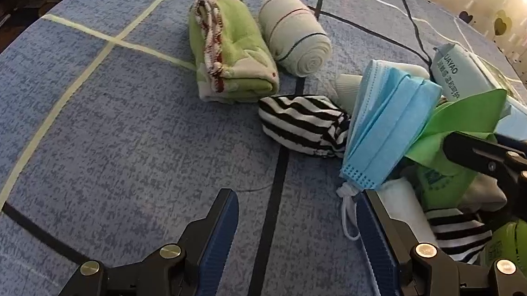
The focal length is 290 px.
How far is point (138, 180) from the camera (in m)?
0.143
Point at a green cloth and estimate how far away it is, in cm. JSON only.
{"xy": [444, 181], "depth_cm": 16.6}
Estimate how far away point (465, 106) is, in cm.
15.6
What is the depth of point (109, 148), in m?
0.148
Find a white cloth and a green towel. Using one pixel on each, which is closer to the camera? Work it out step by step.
White cloth: pixel (295, 37), depth ≈ 21.2 cm
Green towel: pixel (236, 68), depth ≈ 17.9 cm
Comparison: 17.9 < 21.2
Closer to the camera: green towel
